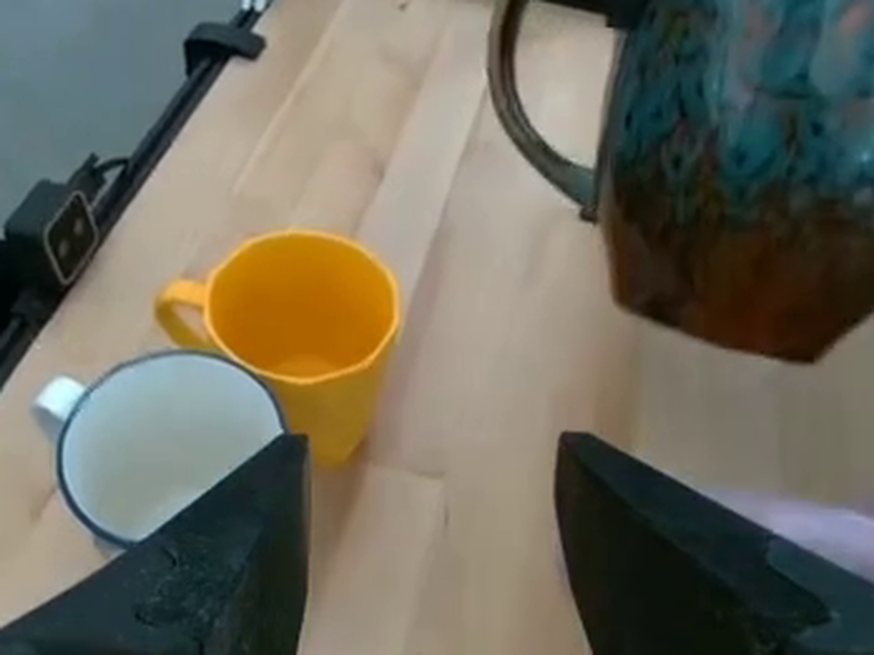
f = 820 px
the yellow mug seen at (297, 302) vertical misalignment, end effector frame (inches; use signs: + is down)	3.1
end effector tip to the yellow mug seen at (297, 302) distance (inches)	12.2
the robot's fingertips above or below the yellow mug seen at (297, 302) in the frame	below
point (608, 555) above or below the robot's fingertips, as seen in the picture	below
